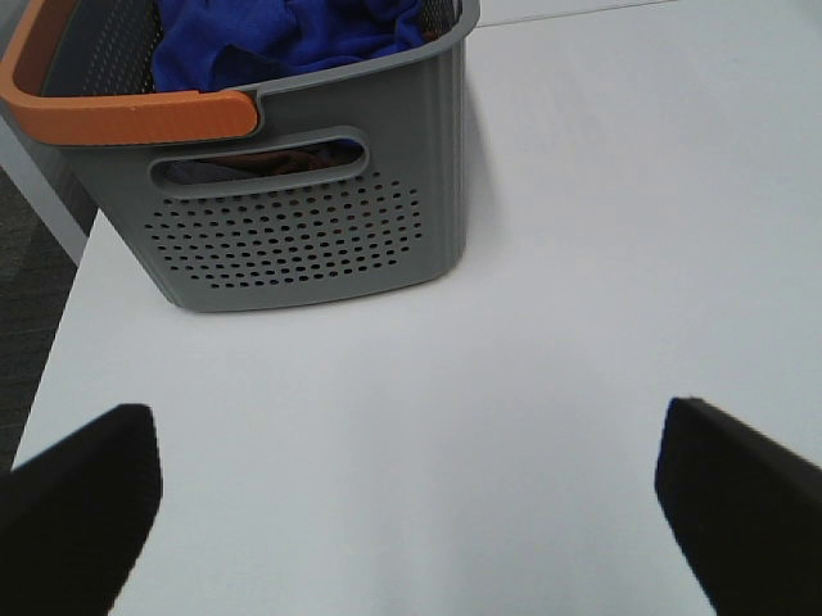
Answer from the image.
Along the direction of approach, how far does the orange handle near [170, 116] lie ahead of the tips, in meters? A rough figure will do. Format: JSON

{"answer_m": 0.22}

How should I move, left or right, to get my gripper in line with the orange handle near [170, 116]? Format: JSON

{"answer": "left"}

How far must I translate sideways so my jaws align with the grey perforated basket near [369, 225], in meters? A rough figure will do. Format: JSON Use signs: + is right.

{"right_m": -0.02}

